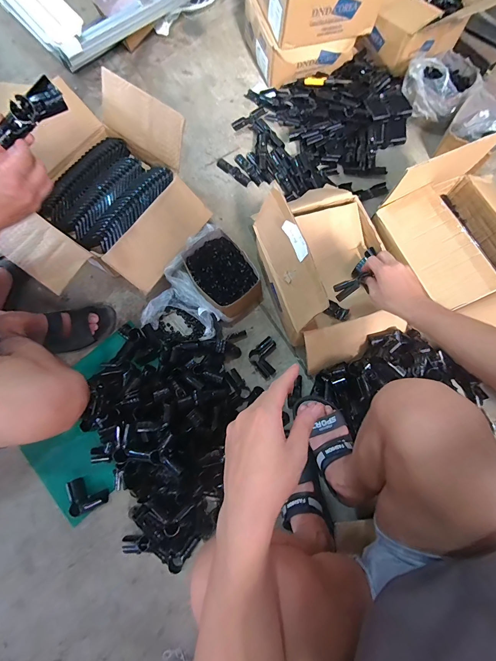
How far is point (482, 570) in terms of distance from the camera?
32.2 cm

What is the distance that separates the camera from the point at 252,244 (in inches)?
35.59

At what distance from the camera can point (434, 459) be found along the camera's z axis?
1.152 ft

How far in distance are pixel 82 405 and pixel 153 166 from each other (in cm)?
70.5

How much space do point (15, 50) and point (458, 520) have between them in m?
1.791

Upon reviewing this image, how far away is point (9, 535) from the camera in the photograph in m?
0.707

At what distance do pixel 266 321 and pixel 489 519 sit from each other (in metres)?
0.594

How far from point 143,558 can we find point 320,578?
503 mm

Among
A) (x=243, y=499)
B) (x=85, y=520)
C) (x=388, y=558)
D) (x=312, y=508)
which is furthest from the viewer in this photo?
(x=85, y=520)

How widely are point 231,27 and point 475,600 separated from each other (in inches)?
64.47

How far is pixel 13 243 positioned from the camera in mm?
759

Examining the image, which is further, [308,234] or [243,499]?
[308,234]

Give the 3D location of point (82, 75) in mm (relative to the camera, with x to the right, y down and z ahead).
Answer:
(-587, -905, 1079)

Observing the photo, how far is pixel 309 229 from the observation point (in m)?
0.752

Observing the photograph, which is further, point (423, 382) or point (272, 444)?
point (423, 382)

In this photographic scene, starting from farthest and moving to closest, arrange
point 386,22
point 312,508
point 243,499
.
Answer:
1. point 386,22
2. point 312,508
3. point 243,499

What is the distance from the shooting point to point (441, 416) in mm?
345

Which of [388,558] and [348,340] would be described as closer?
[388,558]

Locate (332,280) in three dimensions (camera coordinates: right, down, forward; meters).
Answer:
(0.212, -0.126, 0.765)

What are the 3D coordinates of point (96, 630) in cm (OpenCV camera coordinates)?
(-32.3, 63.8, 64.8)

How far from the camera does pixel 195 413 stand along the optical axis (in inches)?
25.86

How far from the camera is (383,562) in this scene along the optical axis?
478 mm

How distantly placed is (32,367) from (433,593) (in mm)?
615
